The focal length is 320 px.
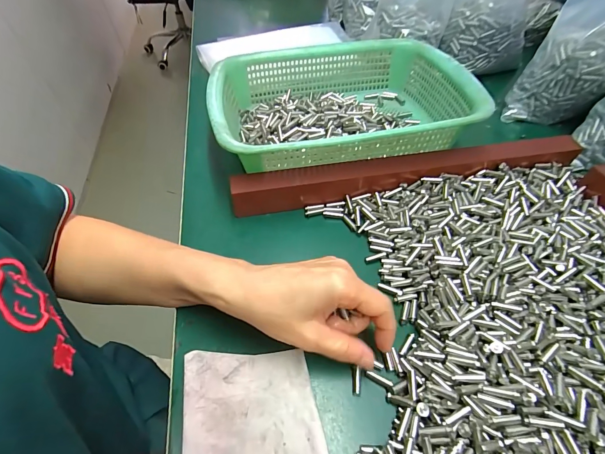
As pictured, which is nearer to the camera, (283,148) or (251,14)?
(283,148)

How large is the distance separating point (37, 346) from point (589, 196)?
487 mm

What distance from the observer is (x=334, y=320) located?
0.24 m

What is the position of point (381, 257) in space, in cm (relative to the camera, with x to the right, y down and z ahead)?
(7.6, 3.0, 31.0)

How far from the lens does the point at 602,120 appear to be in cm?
37.7

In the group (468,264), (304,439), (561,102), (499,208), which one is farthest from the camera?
(561,102)

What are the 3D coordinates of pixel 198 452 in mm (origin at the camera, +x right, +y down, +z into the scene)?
(-68, 146, 209)

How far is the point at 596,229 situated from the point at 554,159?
0.338 feet

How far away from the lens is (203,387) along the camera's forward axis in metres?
0.23

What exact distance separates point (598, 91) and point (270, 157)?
0.42 metres

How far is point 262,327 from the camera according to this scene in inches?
8.88

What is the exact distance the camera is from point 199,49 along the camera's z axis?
540mm

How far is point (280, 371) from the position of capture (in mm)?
243

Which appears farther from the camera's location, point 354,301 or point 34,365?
point 354,301

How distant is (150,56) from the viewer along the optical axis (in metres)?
2.39

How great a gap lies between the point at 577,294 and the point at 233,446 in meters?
0.30

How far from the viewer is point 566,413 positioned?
0.20 meters

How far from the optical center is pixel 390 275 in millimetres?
296

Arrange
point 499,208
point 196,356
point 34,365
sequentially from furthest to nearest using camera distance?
point 499,208 > point 196,356 > point 34,365

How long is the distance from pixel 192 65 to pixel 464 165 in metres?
0.47

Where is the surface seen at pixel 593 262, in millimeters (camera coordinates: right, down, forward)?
(255, 31, 283)

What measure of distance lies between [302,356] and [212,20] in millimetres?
1053

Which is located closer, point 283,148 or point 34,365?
point 34,365
